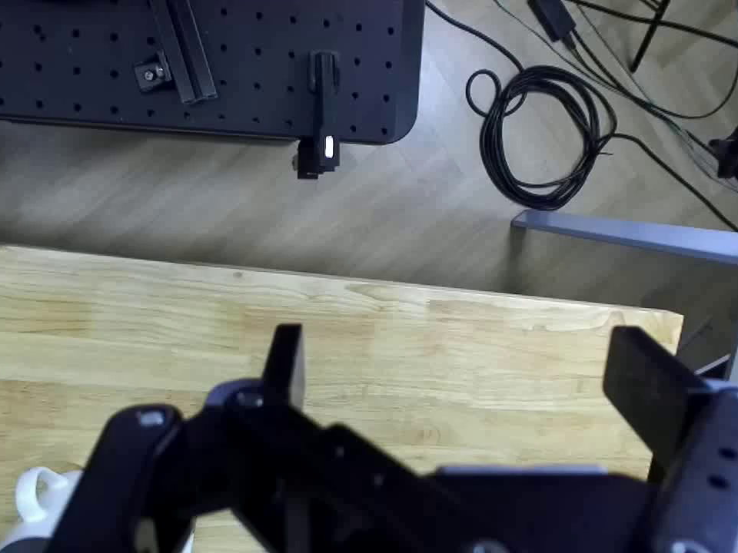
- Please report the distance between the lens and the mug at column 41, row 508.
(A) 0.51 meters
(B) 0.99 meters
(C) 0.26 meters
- A
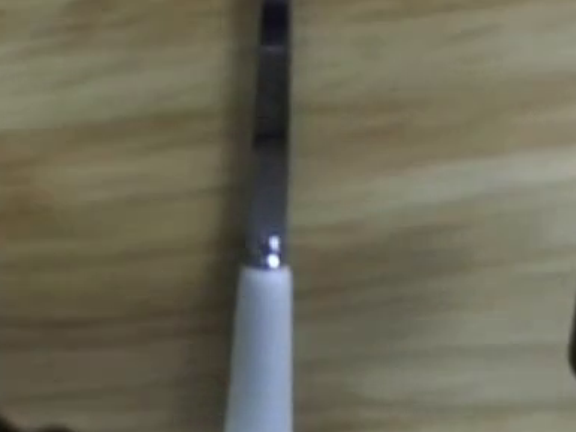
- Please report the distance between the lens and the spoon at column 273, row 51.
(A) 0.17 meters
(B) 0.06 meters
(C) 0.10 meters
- A
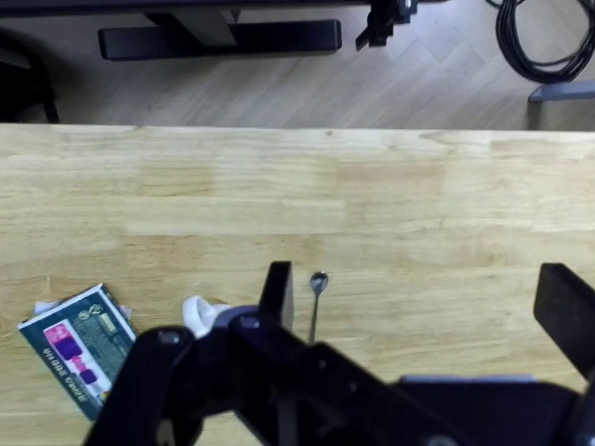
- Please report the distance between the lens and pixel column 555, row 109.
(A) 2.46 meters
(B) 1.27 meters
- B
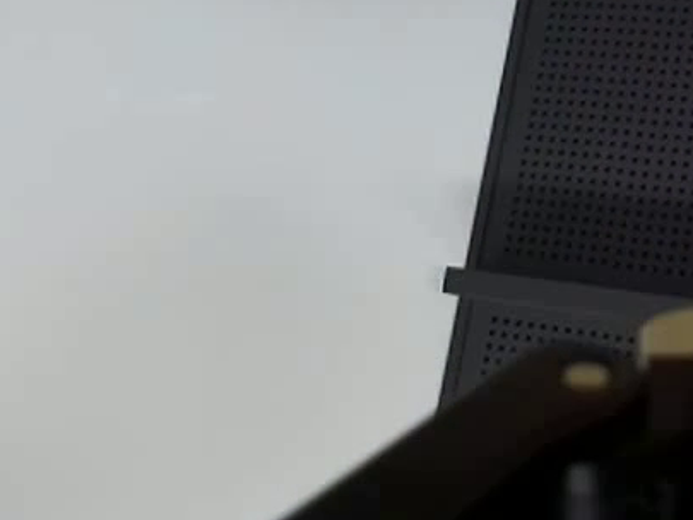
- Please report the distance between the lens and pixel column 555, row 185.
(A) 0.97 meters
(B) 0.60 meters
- A
